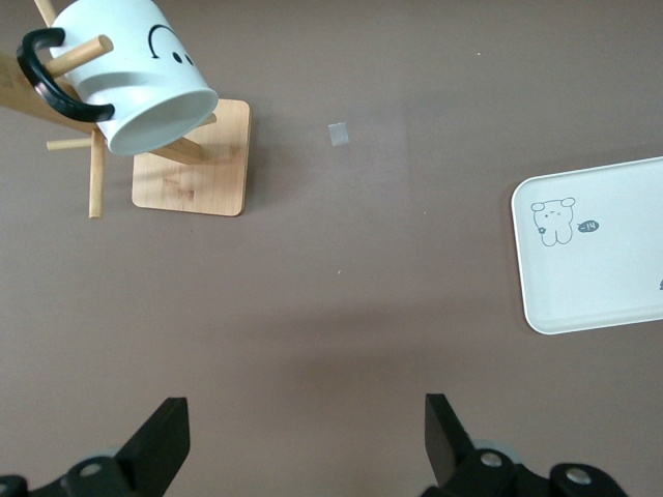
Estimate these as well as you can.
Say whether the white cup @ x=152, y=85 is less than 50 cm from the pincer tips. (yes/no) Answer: yes
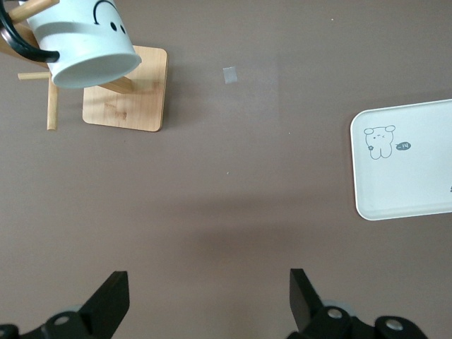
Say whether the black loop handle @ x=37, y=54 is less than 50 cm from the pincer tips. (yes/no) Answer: yes
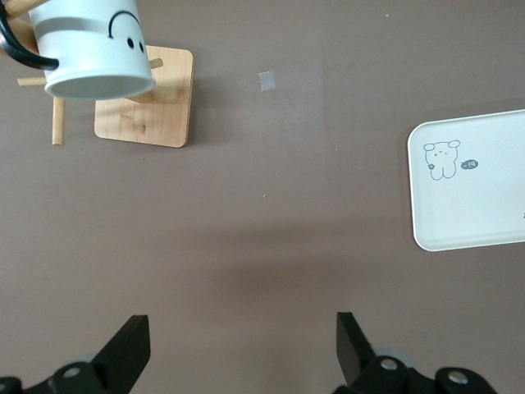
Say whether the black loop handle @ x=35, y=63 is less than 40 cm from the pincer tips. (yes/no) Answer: yes
